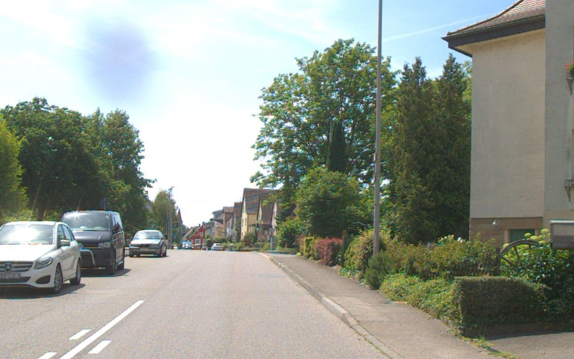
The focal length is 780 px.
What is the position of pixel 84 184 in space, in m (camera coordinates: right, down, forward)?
(-14.18, 0.31, 53.94)

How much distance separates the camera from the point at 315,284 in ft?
64.2

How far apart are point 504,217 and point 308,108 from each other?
41.6 m

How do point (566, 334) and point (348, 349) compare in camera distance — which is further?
point (566, 334)

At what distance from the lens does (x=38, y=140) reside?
51.4 meters

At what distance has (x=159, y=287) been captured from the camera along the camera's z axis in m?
19.3

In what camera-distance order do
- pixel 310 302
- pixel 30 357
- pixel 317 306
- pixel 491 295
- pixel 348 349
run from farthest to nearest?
pixel 310 302, pixel 317 306, pixel 491 295, pixel 348 349, pixel 30 357

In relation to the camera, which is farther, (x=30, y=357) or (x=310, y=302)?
(x=310, y=302)

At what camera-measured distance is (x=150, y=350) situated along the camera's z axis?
929 centimetres

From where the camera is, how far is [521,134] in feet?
87.6

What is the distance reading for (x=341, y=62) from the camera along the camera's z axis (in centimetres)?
6406

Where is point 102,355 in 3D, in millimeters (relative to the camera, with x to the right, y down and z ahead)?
(-2099, 1905, 8686)

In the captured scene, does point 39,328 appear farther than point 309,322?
No

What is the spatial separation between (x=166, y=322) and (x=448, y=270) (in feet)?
17.3

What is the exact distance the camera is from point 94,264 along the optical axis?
76.0 feet

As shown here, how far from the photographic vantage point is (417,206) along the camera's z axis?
43.0m

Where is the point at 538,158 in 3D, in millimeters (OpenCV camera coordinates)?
(8240, -642, 25781)

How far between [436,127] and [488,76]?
16656mm

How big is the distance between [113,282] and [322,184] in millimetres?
19660

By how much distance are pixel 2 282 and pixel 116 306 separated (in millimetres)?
3541

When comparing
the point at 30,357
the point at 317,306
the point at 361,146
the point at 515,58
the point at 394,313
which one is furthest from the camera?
the point at 361,146

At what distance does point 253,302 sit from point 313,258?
59.4ft

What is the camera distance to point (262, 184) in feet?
214
